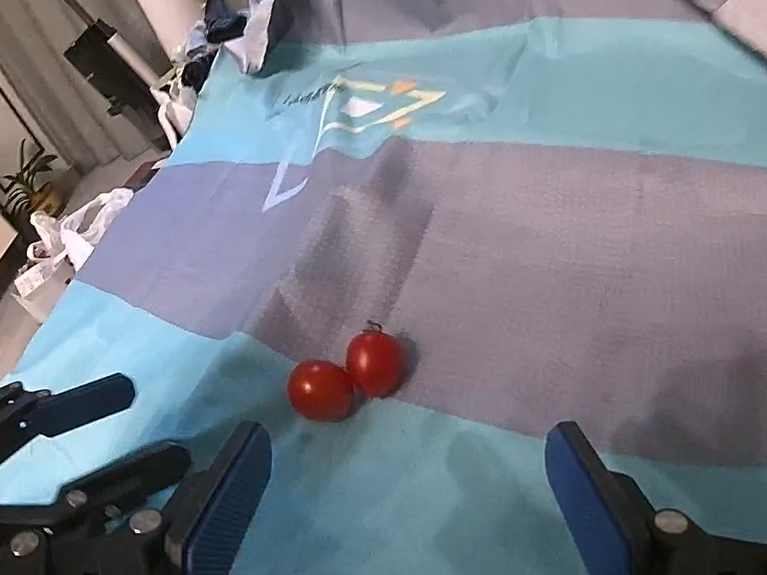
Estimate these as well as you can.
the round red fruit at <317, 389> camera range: 205 millimetres
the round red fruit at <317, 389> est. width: 31 millimetres
